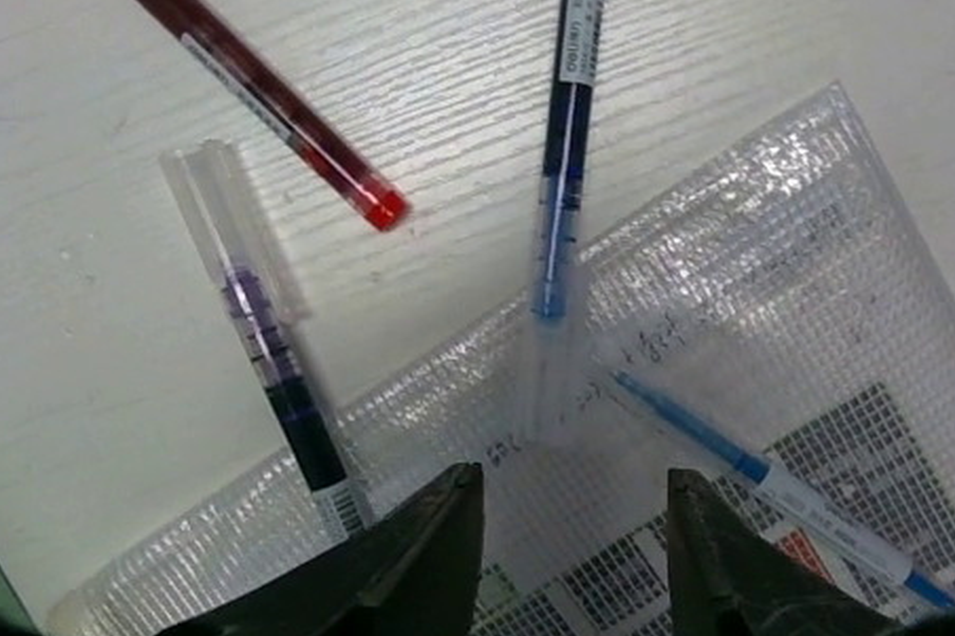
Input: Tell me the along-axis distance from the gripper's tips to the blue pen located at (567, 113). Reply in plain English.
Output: To be level with the blue pen located at (567, 113), the gripper must still advance 8.7 cm.
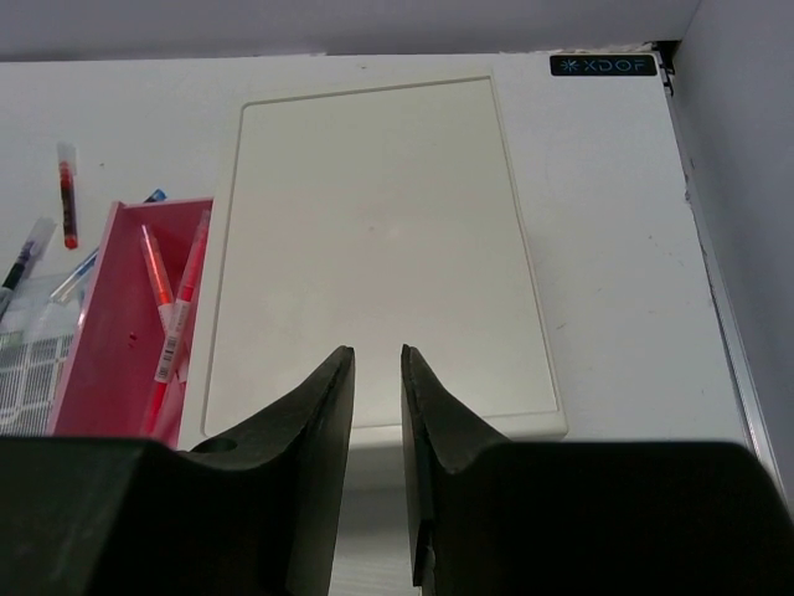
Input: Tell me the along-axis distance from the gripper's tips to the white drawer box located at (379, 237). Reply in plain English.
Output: To be level with the white drawer box located at (379, 237), the gripper must still advance 10.6 cm.
